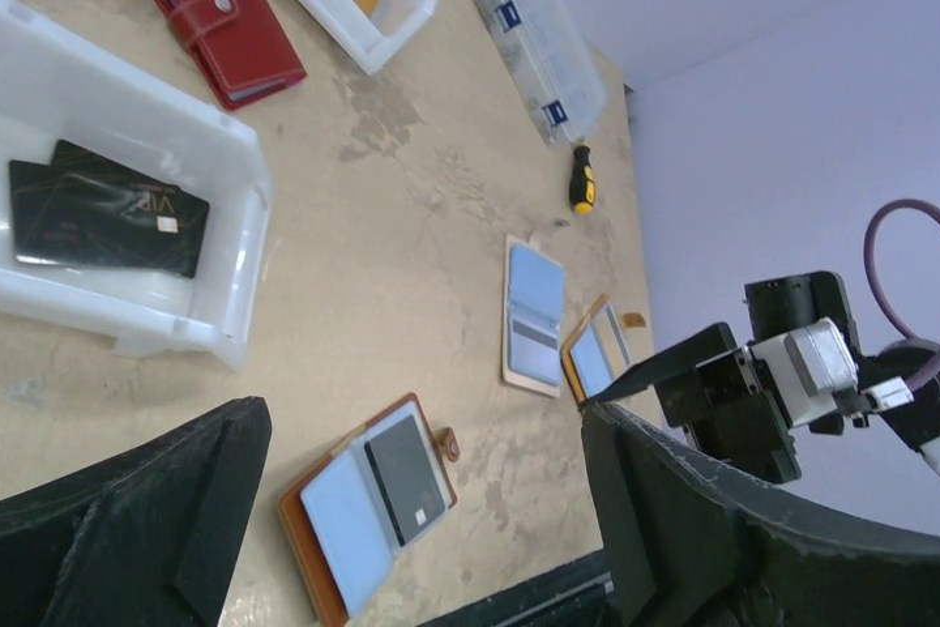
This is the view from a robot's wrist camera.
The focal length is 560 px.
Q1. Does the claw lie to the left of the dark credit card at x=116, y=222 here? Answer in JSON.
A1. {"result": false}

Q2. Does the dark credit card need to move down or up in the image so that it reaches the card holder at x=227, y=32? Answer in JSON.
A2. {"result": "up"}

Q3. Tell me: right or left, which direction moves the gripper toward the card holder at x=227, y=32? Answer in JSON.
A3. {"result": "left"}

